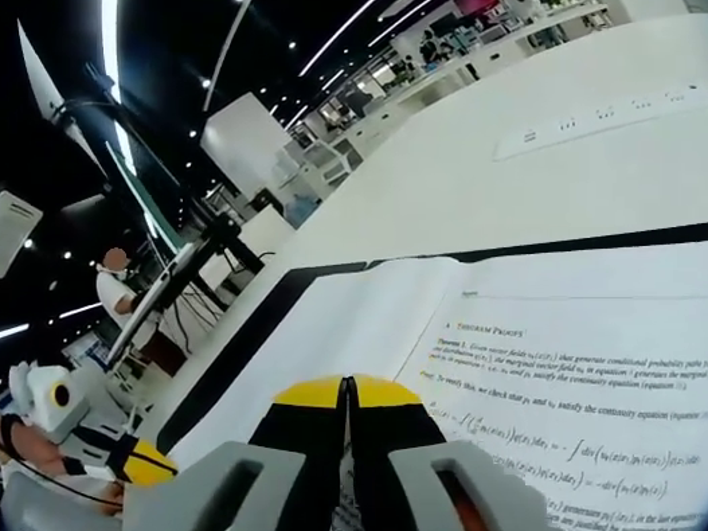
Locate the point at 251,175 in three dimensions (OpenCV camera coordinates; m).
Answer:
(-1.575, -1.389, 4.032)

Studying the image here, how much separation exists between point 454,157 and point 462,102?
1.145 ft

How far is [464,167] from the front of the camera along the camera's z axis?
27.0 centimetres

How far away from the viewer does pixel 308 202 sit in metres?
4.002

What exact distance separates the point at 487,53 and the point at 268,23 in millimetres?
3250

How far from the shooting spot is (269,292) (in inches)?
15.17

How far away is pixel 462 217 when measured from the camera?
203mm

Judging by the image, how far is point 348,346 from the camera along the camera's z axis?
17.2 centimetres

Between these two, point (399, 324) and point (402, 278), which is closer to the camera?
point (399, 324)

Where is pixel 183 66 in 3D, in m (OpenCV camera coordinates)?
(-2.160, -2.527, 2.454)

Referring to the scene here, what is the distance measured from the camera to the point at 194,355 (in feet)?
1.394

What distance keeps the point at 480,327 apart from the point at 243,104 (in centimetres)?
521.6

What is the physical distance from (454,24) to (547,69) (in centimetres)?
542.4

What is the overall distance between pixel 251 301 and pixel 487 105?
509mm

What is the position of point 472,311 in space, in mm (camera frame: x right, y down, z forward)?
(56, 22, 126)

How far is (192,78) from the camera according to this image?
2.794m

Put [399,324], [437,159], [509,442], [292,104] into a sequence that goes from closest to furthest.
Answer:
[509,442]
[399,324]
[437,159]
[292,104]

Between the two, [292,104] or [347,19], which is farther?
[292,104]

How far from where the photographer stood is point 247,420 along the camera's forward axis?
17.8cm

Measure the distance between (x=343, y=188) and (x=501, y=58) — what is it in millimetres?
1791

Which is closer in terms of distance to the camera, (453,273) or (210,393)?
(453,273)

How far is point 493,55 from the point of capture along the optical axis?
1384 mm

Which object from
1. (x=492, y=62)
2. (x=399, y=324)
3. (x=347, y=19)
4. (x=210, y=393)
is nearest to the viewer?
(x=399, y=324)
